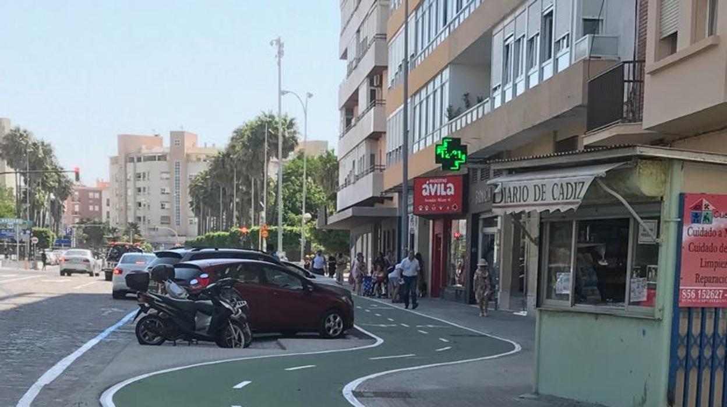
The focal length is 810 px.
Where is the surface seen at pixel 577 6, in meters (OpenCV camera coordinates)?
(4.44, -4.09, 16.78)

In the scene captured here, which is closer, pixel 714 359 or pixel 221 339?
pixel 714 359

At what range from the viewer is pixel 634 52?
15742 mm

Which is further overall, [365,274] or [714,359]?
[365,274]

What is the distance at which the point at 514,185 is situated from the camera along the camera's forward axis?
891 cm

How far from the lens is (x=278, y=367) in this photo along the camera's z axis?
1184 cm

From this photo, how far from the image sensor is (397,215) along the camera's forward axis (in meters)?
38.0

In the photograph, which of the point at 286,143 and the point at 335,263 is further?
the point at 286,143

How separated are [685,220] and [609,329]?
1.41 m

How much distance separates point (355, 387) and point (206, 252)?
857 centimetres

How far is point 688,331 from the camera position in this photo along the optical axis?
7785 millimetres

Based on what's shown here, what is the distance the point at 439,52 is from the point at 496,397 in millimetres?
19476

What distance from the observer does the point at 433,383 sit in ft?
34.7

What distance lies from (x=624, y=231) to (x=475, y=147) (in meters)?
15.0

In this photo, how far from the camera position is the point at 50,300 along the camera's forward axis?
23375 millimetres

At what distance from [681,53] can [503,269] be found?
12.3 metres

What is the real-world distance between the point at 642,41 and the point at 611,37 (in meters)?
1.03

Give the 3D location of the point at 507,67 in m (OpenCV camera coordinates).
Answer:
(3.79, -3.57, 21.25)

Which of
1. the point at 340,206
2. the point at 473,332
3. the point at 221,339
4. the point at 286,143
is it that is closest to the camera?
the point at 221,339

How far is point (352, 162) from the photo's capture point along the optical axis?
1838 inches

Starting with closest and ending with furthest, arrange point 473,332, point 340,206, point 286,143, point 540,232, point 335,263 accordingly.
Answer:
point 540,232, point 473,332, point 335,263, point 340,206, point 286,143

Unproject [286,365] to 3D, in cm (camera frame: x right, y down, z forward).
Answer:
(-114, 241, 1208)

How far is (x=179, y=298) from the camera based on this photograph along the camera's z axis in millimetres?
13469
